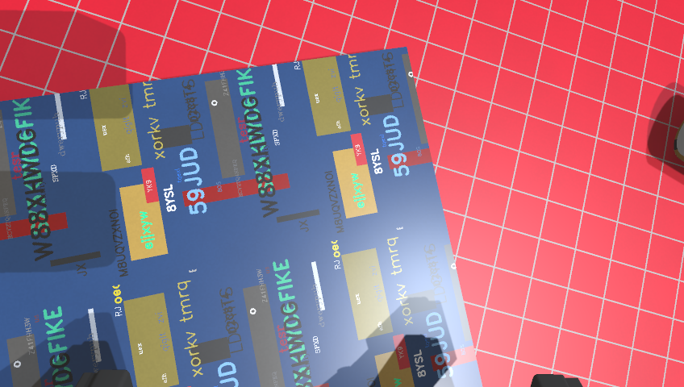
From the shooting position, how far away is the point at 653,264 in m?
0.194

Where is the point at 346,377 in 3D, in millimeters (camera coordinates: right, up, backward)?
(1, -57, -157)

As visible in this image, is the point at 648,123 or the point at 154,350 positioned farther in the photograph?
the point at 648,123

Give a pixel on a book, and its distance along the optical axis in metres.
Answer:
[230, 233], 0.157 metres

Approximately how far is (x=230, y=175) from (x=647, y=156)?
0.525ft

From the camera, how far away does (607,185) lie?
0.195m

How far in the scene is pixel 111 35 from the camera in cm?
17.1

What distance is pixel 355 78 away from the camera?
0.170 metres

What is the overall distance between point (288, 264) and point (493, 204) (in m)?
0.079

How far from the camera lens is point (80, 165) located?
15.2 centimetres

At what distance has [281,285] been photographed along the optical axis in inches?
6.19

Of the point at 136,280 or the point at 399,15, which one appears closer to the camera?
the point at 136,280

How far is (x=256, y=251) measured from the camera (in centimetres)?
15.7

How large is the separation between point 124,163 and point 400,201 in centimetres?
8.7

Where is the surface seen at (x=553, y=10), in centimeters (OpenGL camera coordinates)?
(8.3, 7.2, -20.1)

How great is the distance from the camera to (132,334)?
14.8 centimetres

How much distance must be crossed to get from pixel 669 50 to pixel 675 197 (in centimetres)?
6.0
